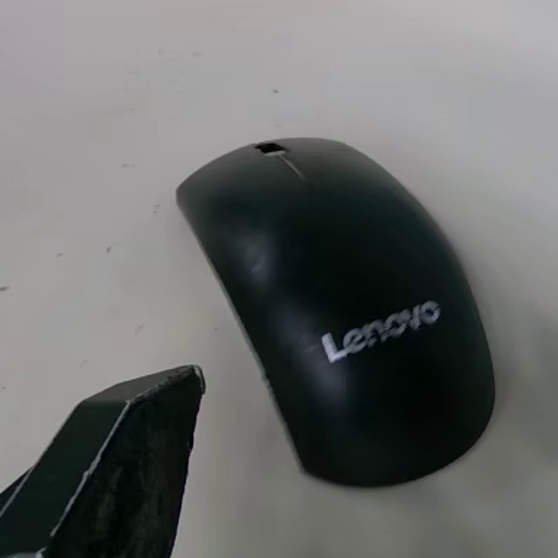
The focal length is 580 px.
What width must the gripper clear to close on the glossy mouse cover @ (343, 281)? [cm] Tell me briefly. Width-wise, the glossy mouse cover @ (343, 281) comes in at 5.3 cm.
